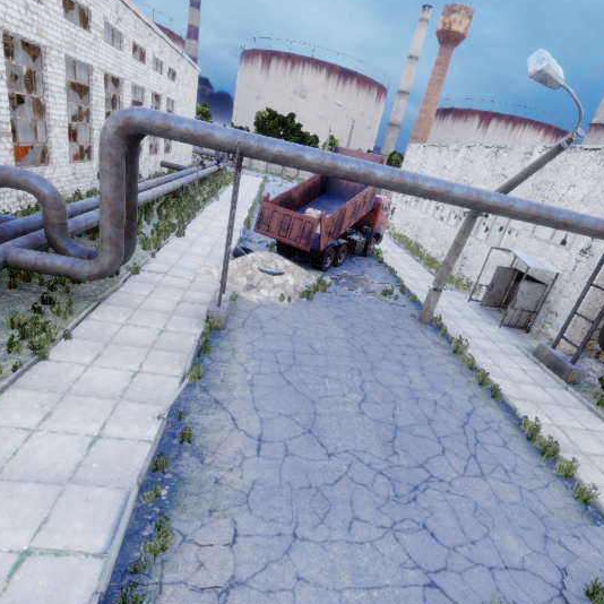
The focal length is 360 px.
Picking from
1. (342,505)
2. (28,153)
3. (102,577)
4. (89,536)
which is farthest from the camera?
(28,153)

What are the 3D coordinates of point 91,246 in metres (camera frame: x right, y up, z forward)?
(-7.76, 2.06, 13.58)

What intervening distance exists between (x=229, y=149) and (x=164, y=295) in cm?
541

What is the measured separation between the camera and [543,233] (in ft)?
82.2

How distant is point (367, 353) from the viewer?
11.3 meters

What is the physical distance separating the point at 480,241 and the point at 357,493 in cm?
1892

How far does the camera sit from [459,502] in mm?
6667

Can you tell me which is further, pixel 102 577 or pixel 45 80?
pixel 45 80

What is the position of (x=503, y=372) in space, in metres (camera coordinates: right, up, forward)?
(6.86, -2.40, 12.08)

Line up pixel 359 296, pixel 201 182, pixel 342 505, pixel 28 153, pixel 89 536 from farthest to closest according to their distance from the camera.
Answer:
pixel 201 182, pixel 28 153, pixel 359 296, pixel 342 505, pixel 89 536

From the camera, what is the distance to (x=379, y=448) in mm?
7557

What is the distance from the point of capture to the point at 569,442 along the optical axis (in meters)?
9.14

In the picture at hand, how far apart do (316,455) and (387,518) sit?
1676 millimetres

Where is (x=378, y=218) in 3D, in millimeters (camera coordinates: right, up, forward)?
(4589, 4963, 21656)

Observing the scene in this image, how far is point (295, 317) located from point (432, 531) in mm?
7830

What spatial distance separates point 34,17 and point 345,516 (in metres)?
22.0

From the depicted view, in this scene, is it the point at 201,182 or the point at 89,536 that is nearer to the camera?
the point at 89,536

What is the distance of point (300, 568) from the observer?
5048 mm

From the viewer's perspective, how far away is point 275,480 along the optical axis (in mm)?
6319

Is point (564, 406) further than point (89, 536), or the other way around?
point (564, 406)

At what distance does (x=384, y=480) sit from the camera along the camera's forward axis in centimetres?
680

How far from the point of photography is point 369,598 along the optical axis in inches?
191

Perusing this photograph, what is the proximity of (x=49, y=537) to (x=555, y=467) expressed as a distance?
9756 millimetres
